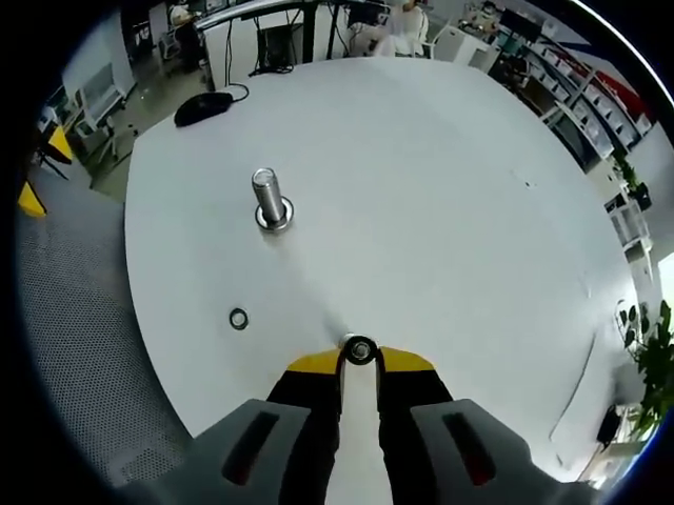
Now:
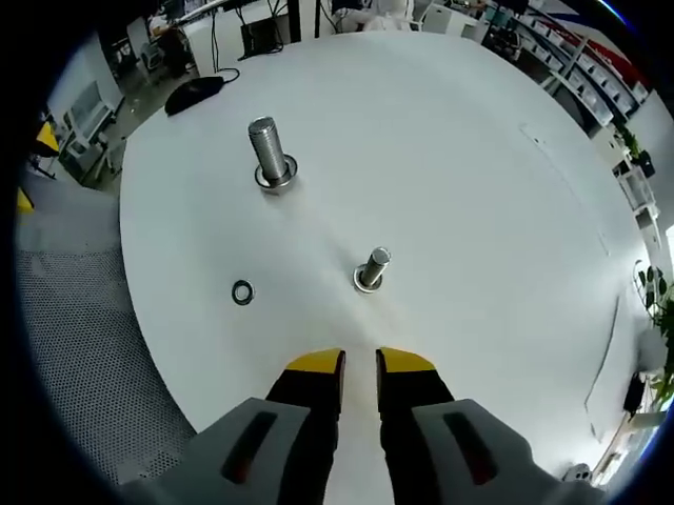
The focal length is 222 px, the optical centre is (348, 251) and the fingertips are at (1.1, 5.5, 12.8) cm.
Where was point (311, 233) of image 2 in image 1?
[302, 272]
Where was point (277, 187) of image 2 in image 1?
[275, 229]
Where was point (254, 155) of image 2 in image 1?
[255, 198]
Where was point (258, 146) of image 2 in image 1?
[260, 194]
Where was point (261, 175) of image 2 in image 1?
[261, 215]
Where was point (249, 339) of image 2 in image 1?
[243, 358]
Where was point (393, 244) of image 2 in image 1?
[379, 284]
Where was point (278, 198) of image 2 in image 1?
[275, 238]
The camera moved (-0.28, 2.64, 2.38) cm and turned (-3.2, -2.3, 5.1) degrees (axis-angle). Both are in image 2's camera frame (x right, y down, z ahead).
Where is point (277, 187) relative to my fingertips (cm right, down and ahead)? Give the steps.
Same point in image 1: (275, 229)
Lens distortion: too large to triangulate
Depth ≈ 16.8 cm
Right of the camera ≈ -5.8 cm
Down from the camera ≈ -5.1 cm
From the fingertips = (right, down, depth) − fingertips = (-5.8, -5.1, 16.8) − (1.1, 5.5, 12.8) = (-6.9, -10.6, 4.0) cm
Would the fingertips close on that exact spot? no
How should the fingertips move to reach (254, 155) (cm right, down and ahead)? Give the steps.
Same point in image 1: (255, 198)
Lens distortion: too large to triangulate
Depth ≈ 19.5 cm
Right of the camera ≈ -9.6 cm
Down from the camera ≈ -9.8 cm
From the fingertips = (right, down, depth) − fingertips = (-9.6, -9.8, 19.5) − (1.1, 5.5, 12.8) = (-10.7, -15.3, 6.7) cm
Would the fingertips close on that exact spot? no
